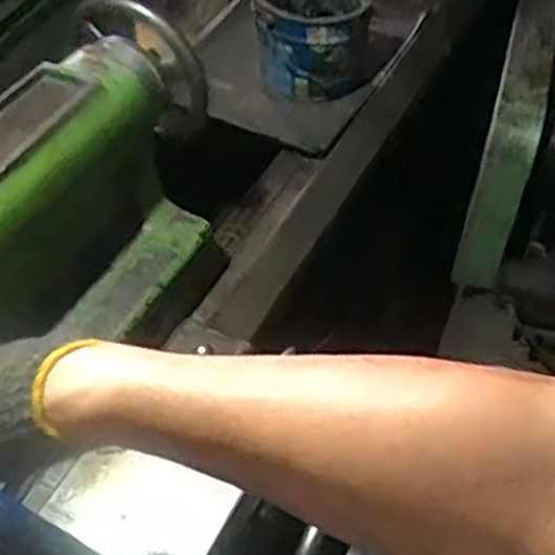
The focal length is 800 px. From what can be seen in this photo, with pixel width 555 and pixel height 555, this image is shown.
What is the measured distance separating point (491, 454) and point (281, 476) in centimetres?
10.1

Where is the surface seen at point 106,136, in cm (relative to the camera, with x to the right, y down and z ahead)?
(-20.3, -16.7, 92.8)

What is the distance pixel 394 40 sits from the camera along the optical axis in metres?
1.439

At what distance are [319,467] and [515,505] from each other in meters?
0.088

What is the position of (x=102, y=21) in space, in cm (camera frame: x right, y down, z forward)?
(-20.1, -29.5, 90.2)

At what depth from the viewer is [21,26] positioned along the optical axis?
2067 millimetres

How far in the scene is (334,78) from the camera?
127.9 centimetres

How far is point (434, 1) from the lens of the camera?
1.580m

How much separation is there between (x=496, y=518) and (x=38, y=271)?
74.8 cm

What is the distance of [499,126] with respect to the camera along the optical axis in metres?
1.310

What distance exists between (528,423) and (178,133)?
0.732 m

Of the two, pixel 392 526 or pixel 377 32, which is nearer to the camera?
pixel 392 526

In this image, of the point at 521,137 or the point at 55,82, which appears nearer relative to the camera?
the point at 55,82

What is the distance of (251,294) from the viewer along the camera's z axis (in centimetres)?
98.7

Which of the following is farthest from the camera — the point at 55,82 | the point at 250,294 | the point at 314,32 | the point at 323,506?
the point at 314,32

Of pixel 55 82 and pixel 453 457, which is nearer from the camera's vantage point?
pixel 453 457

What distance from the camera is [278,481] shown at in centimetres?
39.7

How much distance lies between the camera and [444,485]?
36.4 cm

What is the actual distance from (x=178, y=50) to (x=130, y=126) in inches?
4.18

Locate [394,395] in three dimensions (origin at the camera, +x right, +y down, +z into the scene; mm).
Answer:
(56, 57, 388)

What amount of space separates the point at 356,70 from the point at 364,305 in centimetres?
45.3

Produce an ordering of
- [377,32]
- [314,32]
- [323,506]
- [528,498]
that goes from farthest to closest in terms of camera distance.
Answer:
[377,32]
[314,32]
[323,506]
[528,498]

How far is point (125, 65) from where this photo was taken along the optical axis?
0.892 meters
